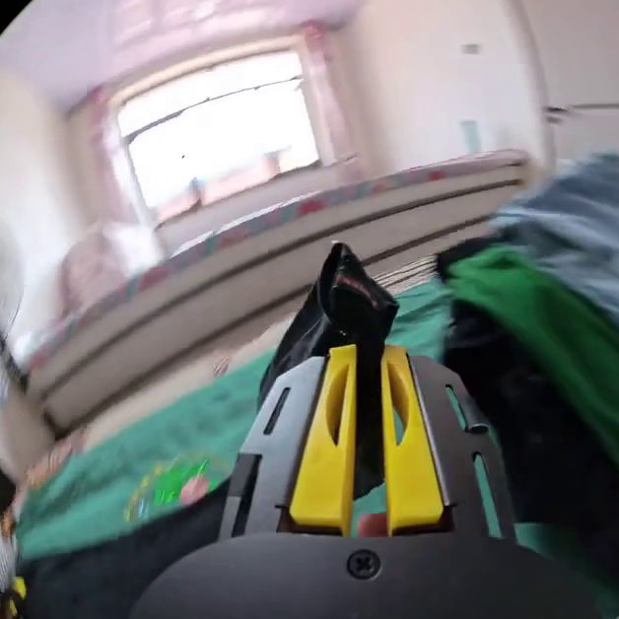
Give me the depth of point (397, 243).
149.0 centimetres

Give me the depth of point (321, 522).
5.3 centimetres

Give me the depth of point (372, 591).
3.2 centimetres

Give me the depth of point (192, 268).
130.7 centimetres

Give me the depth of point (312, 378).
9.6 centimetres

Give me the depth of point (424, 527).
4.8 centimetres

